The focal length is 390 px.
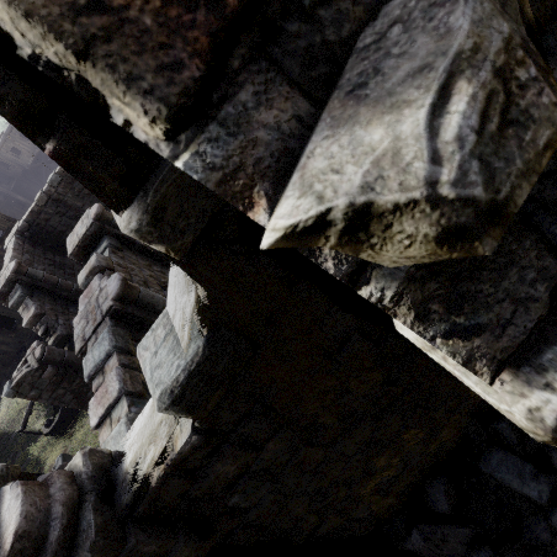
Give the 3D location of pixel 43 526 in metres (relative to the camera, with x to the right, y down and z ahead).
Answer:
(-1.81, 1.92, 3.27)

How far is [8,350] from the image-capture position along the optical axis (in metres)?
24.3

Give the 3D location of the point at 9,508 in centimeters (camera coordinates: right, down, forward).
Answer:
(-212, 181, 334)

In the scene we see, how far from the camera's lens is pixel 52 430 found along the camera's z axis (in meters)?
20.3

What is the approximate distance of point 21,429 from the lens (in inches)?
775

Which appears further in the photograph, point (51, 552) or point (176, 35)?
point (51, 552)

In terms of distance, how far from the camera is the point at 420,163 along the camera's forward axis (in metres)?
0.60

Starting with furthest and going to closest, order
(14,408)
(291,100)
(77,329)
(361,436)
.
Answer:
(14,408)
(77,329)
(361,436)
(291,100)

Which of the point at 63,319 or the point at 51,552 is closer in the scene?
the point at 51,552

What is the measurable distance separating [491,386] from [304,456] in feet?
11.8

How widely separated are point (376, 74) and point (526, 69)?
0.25 m

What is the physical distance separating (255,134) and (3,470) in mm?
4376

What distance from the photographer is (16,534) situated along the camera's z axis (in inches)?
123

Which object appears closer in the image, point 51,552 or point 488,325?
point 488,325

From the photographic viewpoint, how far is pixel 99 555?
3.24 meters

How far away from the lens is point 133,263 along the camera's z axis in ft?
37.5

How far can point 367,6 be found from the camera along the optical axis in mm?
745

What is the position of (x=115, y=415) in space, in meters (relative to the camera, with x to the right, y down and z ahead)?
(-2.43, 2.04, 6.17)

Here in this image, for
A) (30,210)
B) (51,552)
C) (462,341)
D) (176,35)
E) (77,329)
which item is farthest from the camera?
(30,210)

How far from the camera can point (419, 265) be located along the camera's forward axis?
93 centimetres

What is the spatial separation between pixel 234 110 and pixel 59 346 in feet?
57.0

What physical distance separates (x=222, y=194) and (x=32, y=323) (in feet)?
58.4

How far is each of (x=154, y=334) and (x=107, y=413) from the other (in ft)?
12.0
